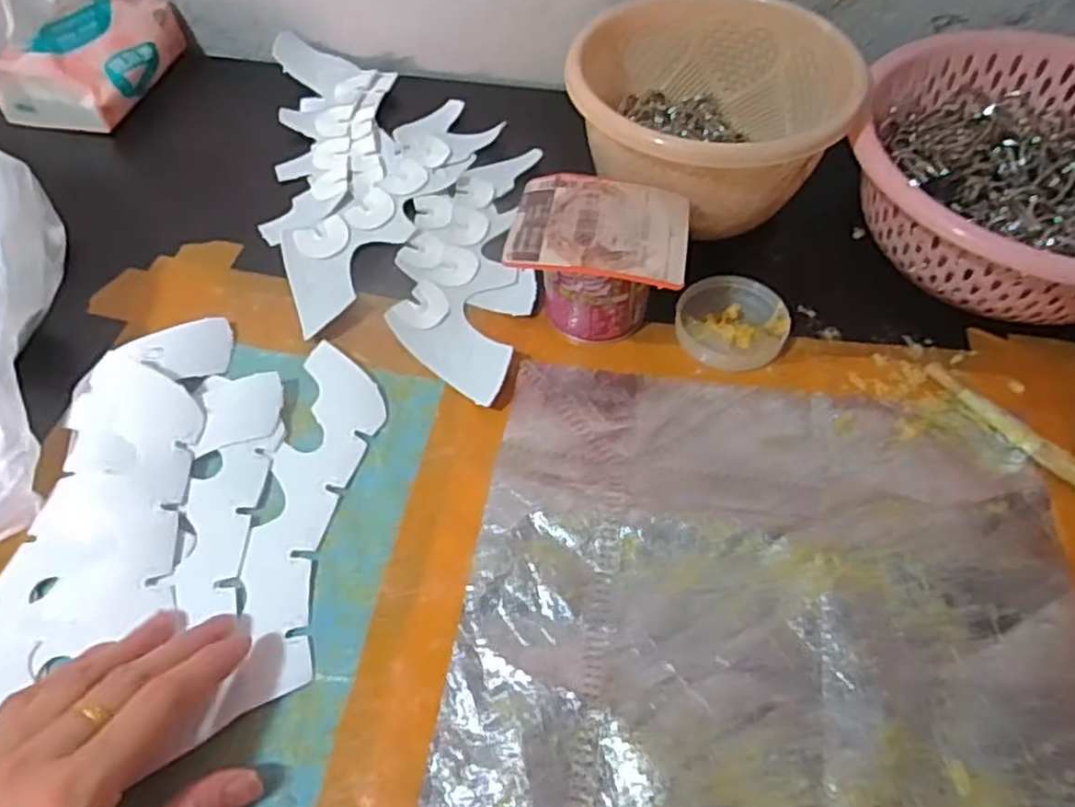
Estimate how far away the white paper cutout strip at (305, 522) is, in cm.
37.8
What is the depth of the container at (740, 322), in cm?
43.9
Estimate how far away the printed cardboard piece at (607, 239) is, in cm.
40.6
